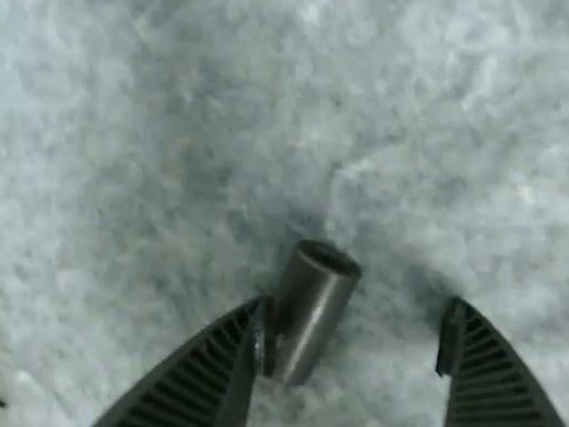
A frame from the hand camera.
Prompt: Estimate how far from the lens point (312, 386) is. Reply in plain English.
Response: Estimated at 131 millimetres.

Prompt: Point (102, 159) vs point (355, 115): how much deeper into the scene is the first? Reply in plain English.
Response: Looks like 34 millimetres.

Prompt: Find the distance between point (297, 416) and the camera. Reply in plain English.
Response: Maybe 134 millimetres.

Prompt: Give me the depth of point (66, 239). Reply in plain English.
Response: Point (66, 239) sits about 161 millimetres away.

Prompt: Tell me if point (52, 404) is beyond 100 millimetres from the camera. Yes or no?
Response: yes

